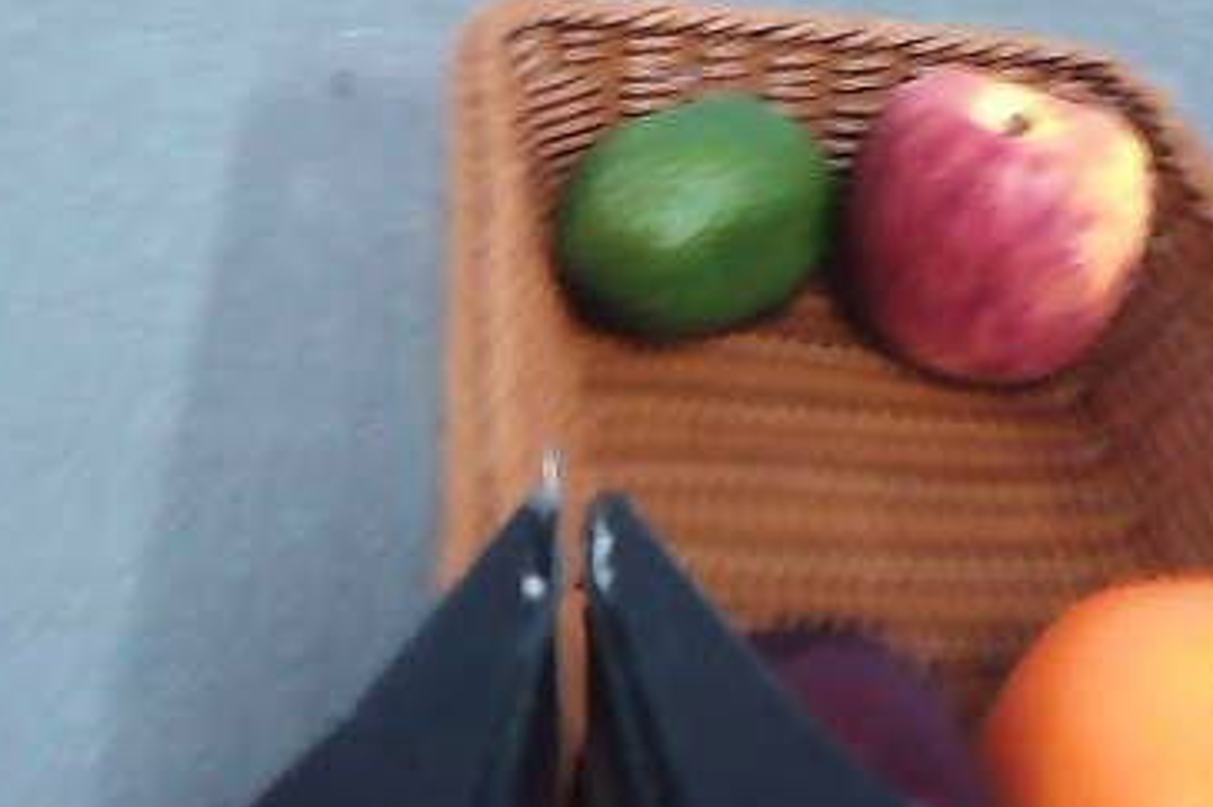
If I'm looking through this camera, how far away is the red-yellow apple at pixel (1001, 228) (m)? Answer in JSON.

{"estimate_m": 0.346}

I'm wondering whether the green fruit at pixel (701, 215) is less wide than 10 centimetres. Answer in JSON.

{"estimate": true}

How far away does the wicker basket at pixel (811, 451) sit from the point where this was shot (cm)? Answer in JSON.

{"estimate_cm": 35.9}

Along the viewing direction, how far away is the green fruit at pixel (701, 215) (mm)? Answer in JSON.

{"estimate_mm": 352}

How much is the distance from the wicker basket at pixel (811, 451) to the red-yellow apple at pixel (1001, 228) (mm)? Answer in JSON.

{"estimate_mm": 69}

